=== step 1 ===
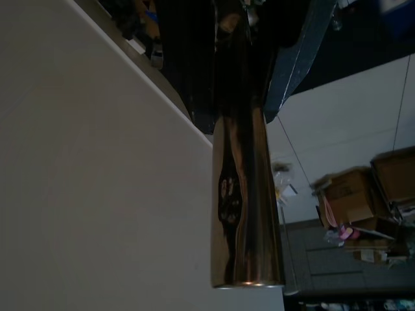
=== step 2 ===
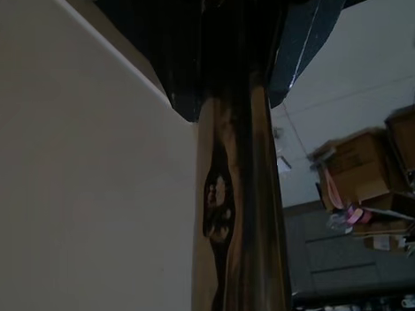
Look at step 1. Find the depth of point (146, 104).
approx. 81.5 centimetres
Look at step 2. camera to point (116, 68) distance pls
approx. 88.9 centimetres
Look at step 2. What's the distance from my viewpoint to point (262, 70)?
approx. 7.7 centimetres
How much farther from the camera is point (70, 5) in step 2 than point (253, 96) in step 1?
70.1 centimetres
